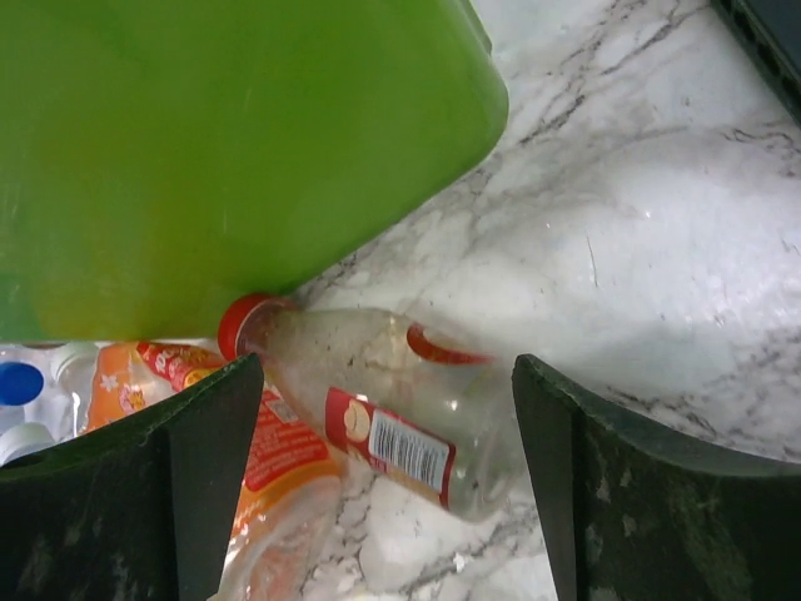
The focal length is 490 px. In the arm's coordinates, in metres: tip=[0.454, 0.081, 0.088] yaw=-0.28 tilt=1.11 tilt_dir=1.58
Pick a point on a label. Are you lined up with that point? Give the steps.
Label: at (377, 437)
Going straight down, the gripper lands at: (423, 370)
Offset right in the picture ≈ -0.017 m
Offset up in the picture ≈ -0.024 m
Picture right, in the arm's axes = (cos(yaw), sin(yaw)) = (cos(-0.28), sin(-0.28)) = (0.961, -0.276)
Picture up, in the arm's axes = (-sin(yaw), cos(yaw)) = (0.276, 0.961)
Move = offset right × picture right + offset up × picture up = -0.017 × (0.961, -0.276) + (-0.024) × (0.276, 0.961) = (-0.023, -0.018) m
Target = tip + move = (0.454, 0.081) + (-0.023, -0.018) = (0.431, 0.063) m
Distance to move = √((-0.023)² + (-0.018)²) = 0.029 m
Lined up (within 0.02 m)? 0.029 ≥ 0.02, so no
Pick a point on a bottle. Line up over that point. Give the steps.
Bottle: at (418, 406)
Going straight down, the gripper lands at: (423, 370)
Offset right in the picture ≈ -0.001 m
Offset up in the picture ≈ -0.013 m
Picture right, in the arm's axes = (cos(yaw), sin(yaw)) = (cos(-0.28), sin(-0.28)) = (0.961, -0.276)
Picture up, in the arm's axes = (-sin(yaw), cos(yaw)) = (0.276, 0.961)
Move = offset right × picture right + offset up × picture up = -0.001 × (0.961, -0.276) + (-0.013) × (0.276, 0.961) = (-0.005, -0.012) m
Target = tip + move = (0.454, 0.081) + (-0.005, -0.012) = (0.449, 0.069) m
Distance to move = √((-0.005)² + (-0.012)²) = 0.013 m
Lined up before the move (within 0.02 m)? 0.013 < 0.02, so yes
